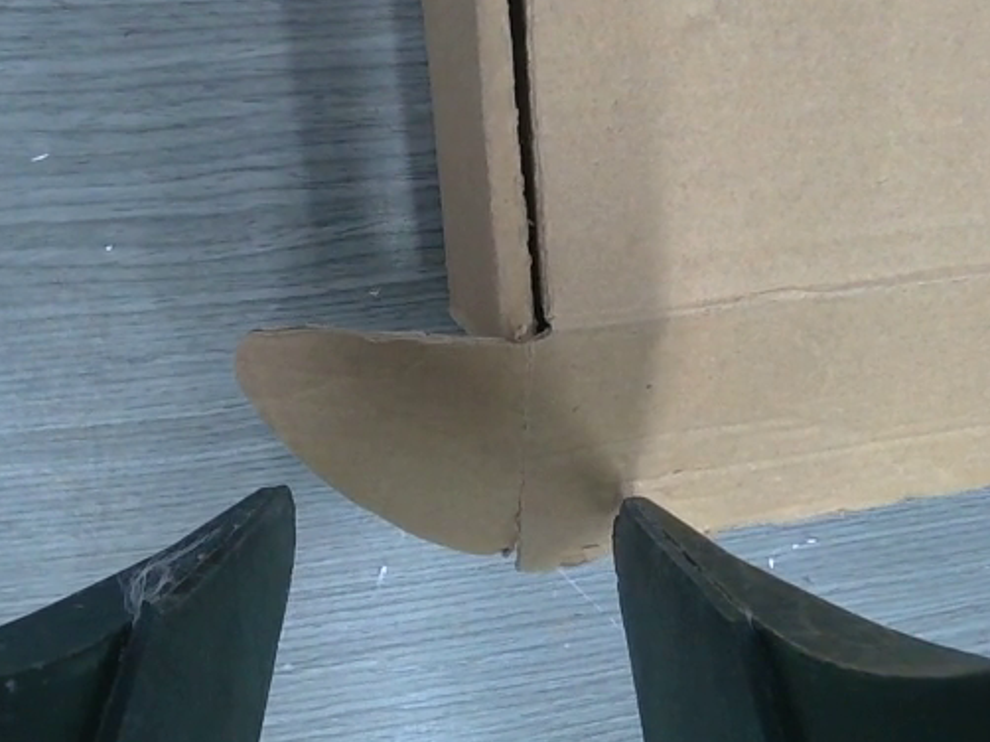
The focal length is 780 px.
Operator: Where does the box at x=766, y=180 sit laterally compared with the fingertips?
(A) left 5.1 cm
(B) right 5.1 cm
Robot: B
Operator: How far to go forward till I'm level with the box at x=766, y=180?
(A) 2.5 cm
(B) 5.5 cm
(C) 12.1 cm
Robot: A
